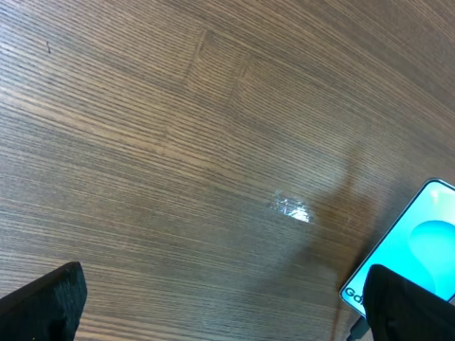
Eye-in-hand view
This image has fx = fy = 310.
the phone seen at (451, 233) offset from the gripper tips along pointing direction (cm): 10.8
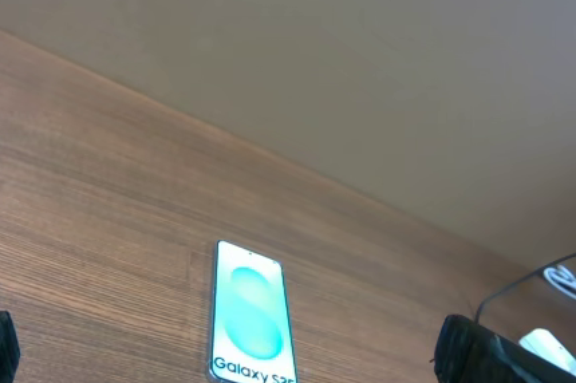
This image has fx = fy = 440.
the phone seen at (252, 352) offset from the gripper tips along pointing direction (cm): 15.6
